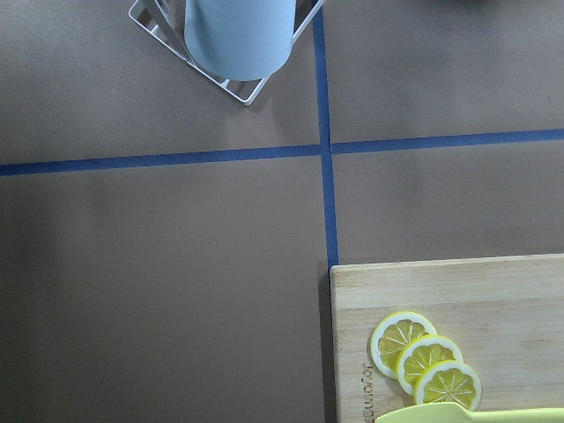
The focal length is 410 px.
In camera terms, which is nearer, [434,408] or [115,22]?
[434,408]

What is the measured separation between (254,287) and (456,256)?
18.6 cm

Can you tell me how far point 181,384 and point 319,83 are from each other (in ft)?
0.99

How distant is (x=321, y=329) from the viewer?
1.222 ft

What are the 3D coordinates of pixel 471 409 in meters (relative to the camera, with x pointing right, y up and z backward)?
(0.163, -0.169, -0.352)

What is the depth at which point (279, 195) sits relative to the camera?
1.228ft

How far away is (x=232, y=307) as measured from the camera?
37.4 centimetres

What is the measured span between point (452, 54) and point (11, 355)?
0.49 m

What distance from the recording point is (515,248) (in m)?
0.37

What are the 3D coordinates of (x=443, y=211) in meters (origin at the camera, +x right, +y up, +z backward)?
(0.147, 0.003, -0.373)

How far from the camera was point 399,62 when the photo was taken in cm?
37.4

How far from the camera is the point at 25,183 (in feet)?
1.24

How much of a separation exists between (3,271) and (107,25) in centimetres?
24.7

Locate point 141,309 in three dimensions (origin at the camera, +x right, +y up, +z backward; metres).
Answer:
(-0.129, -0.088, -0.375)

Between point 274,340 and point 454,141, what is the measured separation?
24.4 cm

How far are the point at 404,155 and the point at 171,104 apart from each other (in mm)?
219

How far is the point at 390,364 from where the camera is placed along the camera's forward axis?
35.3 centimetres

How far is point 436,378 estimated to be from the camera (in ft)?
1.14

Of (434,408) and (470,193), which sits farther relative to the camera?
(470,193)

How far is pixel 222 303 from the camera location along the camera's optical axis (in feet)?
1.23
